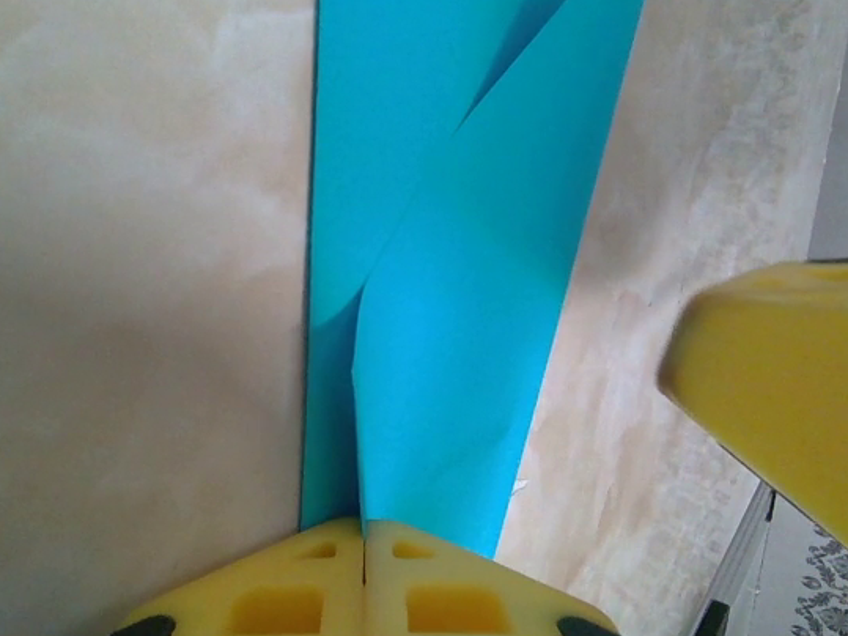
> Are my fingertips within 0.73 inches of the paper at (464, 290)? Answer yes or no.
no
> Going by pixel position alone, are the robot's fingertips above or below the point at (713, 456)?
below
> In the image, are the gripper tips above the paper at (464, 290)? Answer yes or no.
no
